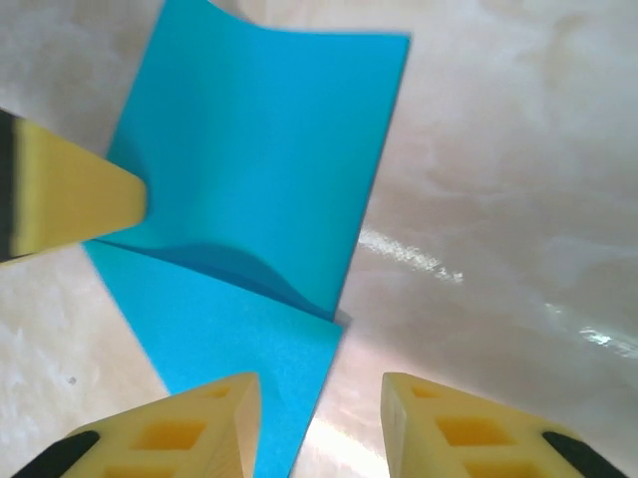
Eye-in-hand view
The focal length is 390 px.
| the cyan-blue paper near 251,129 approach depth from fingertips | 8.4 centimetres. |
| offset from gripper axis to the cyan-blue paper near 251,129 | Left 2.6 centimetres, then up 4.6 centimetres. |
